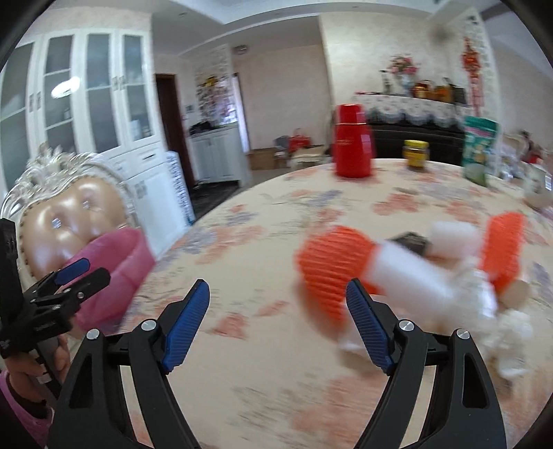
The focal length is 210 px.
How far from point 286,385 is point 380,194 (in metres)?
0.483

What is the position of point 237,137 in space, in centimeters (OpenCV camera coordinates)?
(-64.0, -141.1, 307.9)

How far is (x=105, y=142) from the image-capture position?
1098 mm

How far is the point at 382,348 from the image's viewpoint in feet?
0.218

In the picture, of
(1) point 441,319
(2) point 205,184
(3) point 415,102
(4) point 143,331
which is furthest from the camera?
(2) point 205,184

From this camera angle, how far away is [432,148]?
179.6cm

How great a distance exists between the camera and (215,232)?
43.3 centimetres

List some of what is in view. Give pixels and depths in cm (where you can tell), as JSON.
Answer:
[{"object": "green package", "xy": [478, 152]}, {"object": "white roll", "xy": [408, 276], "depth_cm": 15.3}, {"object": "yellow-lidded jar", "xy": [416, 155], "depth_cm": 62.7}, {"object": "red thermos", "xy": [352, 144], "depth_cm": 59.1}]

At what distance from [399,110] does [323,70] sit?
206.1cm

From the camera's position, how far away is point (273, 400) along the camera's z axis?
142mm

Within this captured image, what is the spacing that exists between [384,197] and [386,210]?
0.078 meters

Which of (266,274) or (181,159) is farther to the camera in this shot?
(181,159)

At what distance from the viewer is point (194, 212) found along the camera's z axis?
2558 millimetres

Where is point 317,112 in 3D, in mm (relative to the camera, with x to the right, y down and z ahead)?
(735, -2161, 3510)

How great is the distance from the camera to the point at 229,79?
107.41 inches

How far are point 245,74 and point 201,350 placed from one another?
463.8cm

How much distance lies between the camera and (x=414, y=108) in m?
1.745

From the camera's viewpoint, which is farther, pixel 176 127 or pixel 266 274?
pixel 176 127
